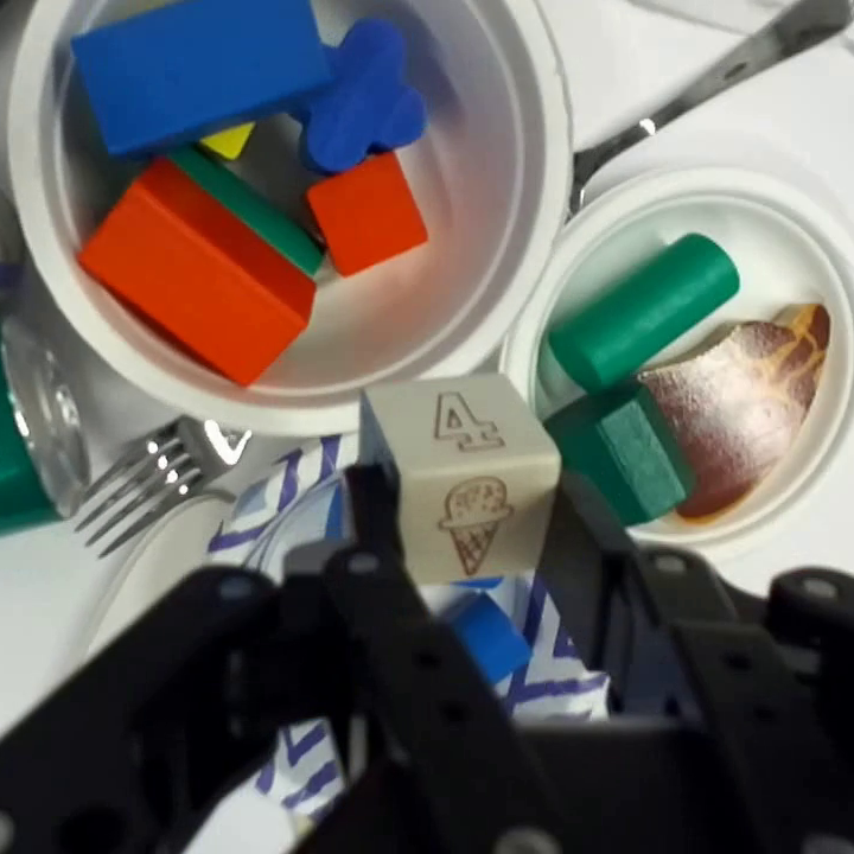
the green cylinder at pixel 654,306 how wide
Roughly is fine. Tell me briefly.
roughly 3 cm
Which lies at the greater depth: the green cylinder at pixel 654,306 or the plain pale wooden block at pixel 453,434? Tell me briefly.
The green cylinder, it's more distant.
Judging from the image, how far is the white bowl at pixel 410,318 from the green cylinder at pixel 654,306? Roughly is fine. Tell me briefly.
roughly 9 cm
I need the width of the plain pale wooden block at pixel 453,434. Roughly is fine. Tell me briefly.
Just about 3 cm.
